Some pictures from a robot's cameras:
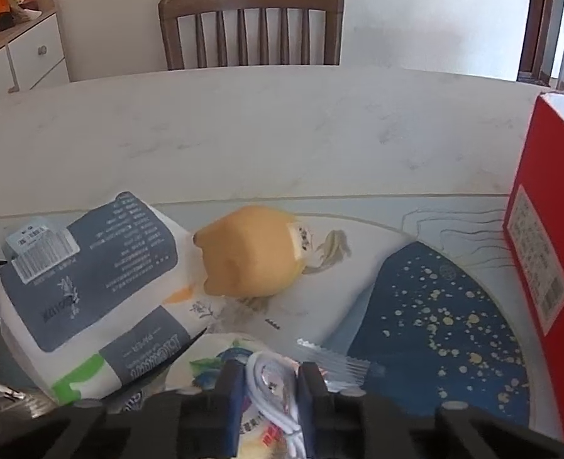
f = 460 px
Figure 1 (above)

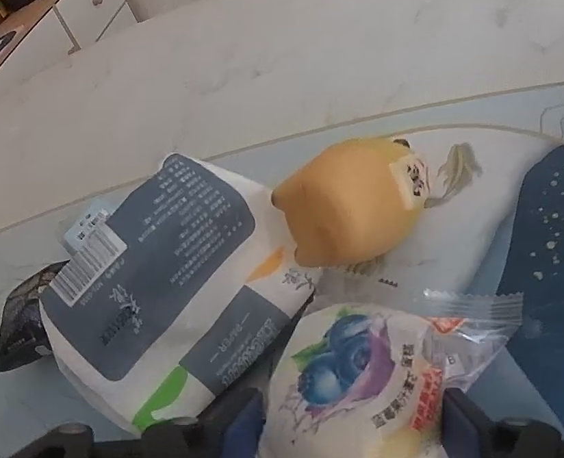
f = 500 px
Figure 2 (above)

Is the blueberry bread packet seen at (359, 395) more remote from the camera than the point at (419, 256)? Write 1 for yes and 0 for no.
0
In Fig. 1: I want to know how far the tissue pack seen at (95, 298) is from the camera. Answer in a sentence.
The depth is 0.209 metres.
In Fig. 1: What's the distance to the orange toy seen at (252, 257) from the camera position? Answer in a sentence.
It's roughly 0.226 metres from the lens.
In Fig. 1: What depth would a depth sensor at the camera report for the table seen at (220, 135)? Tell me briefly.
0.436 metres from the camera.
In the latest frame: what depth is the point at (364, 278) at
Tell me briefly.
Estimated at 0.224 metres.
